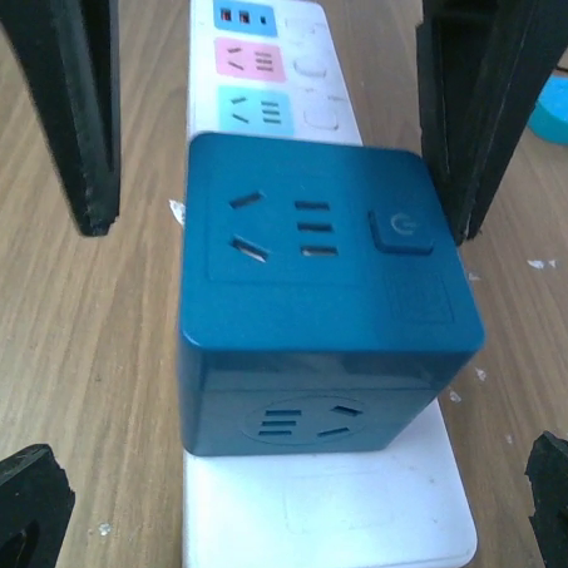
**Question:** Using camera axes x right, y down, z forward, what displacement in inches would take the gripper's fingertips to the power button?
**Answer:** (0.9, -1.9, 0.4)

